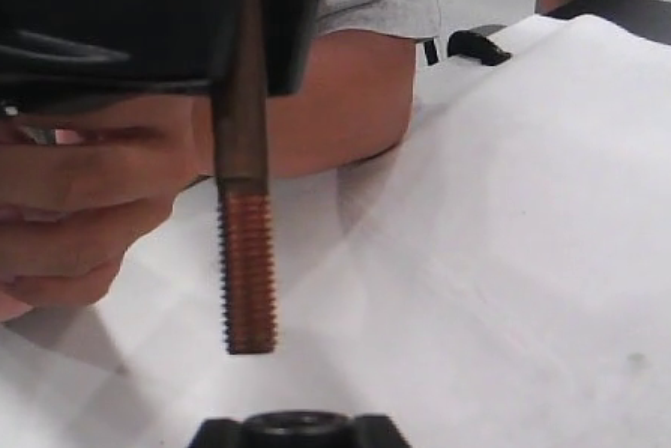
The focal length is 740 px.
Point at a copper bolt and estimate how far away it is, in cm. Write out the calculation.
Position in the image: (239, 98)
Edge pixels: (237, 32), (249, 354)
Size in the image = √((249 − 237)² + (354 − 32)²) = 322 px
Physical size ≈ 5.2 cm
Distance = focal length × physical size ÷ size in the image = 740 × 5.2 ÷ 322 = 12.0 cm
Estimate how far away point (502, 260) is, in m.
0.440
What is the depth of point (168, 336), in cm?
48.6
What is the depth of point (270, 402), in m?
0.405
